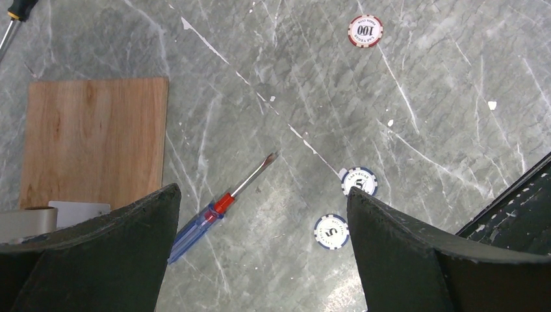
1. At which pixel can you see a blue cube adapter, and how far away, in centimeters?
This photo doesn't show any blue cube adapter.
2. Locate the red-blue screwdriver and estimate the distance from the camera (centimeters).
(208, 221), 33.9 centimetres
